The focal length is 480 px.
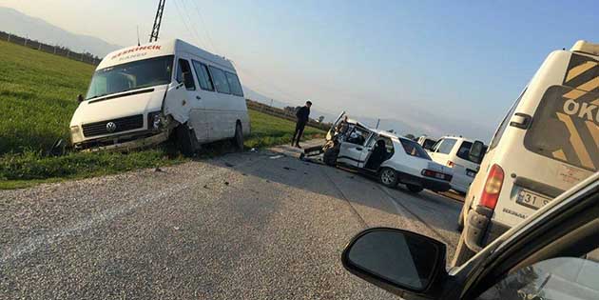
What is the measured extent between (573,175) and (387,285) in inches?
151

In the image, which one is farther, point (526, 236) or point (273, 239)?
point (273, 239)

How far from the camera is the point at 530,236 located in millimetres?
1554

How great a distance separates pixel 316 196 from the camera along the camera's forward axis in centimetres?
891

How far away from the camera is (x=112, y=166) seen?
8266 mm

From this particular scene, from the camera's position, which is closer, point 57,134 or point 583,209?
point 583,209

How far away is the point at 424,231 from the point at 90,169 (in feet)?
18.2

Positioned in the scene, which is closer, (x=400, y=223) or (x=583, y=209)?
(x=583, y=209)

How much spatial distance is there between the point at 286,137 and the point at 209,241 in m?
18.9

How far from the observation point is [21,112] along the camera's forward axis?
11.9 meters

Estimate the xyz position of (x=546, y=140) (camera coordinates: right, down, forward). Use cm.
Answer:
(254, -10, 499)

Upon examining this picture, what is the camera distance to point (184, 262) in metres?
4.33

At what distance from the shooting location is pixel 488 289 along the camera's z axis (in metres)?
1.78

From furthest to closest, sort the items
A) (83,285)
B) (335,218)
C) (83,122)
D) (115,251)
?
1. (83,122)
2. (335,218)
3. (115,251)
4. (83,285)

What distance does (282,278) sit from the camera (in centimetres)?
441

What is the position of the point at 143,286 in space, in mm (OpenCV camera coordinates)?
(-1190, 1035, 3686)

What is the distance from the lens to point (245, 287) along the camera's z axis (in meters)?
4.04

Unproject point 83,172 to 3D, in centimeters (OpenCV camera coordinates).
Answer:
(-340, 36, 761)

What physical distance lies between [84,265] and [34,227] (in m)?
1.06

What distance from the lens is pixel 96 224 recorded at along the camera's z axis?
4922 millimetres

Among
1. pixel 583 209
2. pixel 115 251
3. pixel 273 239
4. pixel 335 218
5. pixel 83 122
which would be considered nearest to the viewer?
pixel 583 209

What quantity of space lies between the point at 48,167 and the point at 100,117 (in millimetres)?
2046

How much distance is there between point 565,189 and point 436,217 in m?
5.28
